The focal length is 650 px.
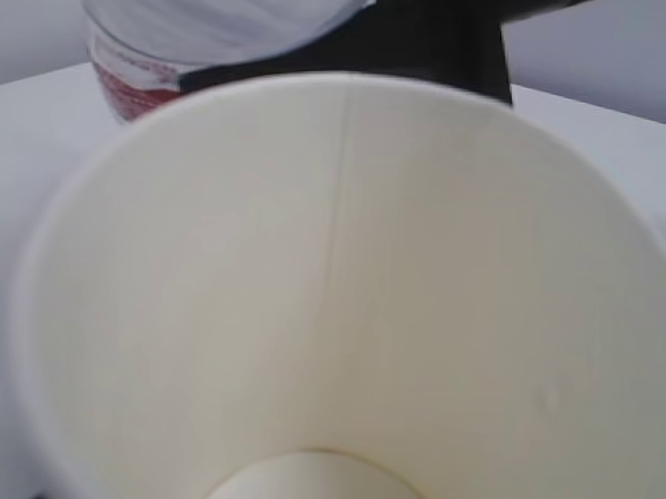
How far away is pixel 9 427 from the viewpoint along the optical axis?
0.652 ft

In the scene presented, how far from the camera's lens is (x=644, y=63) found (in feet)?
1.887

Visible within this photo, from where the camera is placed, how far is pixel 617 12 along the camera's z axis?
1.874 feet

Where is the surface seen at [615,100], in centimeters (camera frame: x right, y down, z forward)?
(25.6, -13.5, 59.9)

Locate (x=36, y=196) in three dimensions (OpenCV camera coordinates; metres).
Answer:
(-0.146, -0.026, 0.318)

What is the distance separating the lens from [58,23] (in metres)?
0.472

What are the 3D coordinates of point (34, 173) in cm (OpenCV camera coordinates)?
(-15.6, -4.0, 33.8)

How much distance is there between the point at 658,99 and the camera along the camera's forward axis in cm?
58.0

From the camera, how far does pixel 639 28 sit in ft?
1.857

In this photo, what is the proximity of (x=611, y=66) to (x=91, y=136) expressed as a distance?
45.3 cm

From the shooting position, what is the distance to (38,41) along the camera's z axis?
0.462 metres

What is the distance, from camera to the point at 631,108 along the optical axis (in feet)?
1.949

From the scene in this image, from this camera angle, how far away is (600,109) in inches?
22.86
